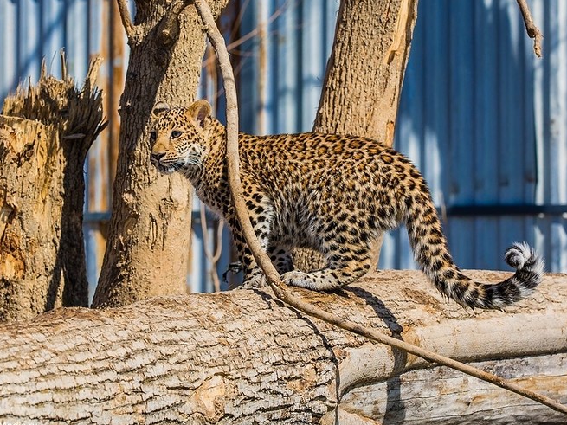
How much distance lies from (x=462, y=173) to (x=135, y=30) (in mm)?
7429

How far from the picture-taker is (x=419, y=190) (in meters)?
11.0

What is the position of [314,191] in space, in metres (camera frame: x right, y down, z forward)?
(0.17, -0.11, 11.45)

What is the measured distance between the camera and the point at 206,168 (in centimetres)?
1278

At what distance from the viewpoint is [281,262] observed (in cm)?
1277

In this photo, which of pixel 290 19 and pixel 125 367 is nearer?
pixel 125 367

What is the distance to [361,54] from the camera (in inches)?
520

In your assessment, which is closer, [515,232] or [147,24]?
[147,24]

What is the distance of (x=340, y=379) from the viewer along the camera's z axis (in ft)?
31.7

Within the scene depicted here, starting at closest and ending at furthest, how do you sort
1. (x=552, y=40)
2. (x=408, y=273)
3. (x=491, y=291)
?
(x=491, y=291), (x=408, y=273), (x=552, y=40)

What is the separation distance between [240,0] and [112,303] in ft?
27.1

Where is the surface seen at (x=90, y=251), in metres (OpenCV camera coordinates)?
(-1.90, 0.38, 20.77)

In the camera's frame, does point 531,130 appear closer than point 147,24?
No

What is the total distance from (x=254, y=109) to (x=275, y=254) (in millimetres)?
7569

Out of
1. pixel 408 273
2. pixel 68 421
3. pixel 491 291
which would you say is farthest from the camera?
pixel 408 273

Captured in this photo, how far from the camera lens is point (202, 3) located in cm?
1077

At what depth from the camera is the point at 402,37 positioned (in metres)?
13.4

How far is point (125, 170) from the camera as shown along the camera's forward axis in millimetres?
12704

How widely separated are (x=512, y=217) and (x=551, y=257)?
53 cm

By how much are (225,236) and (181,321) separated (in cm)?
1156

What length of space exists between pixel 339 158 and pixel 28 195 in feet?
6.10

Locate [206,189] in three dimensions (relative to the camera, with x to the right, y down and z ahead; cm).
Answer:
(-47, -14, 1276)

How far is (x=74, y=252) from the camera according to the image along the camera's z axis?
12.7 metres
